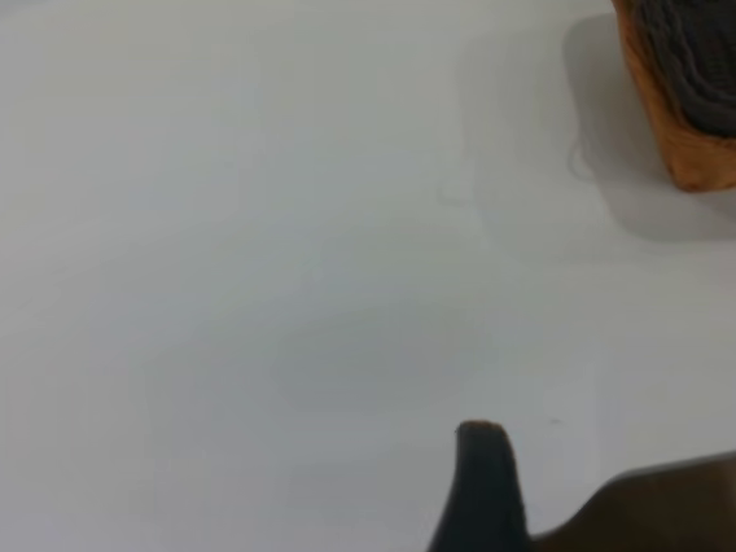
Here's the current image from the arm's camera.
> Distance of the surface at x=594, y=182 from the lens? In m, please.
The depth of the surface at x=594, y=182 is 0.532 metres.
> Which one is deeper in the image, the surface at x=109, y=232 or the surface at x=375, y=447?
Given the surface at x=375, y=447 and the surface at x=109, y=232, the farther one from the lens is the surface at x=109, y=232.
> Distance from camera: which is greater, the surface at x=458, y=109 or the surface at x=226, y=386?
Of the pair the surface at x=458, y=109 and the surface at x=226, y=386, the one farther out is the surface at x=458, y=109.
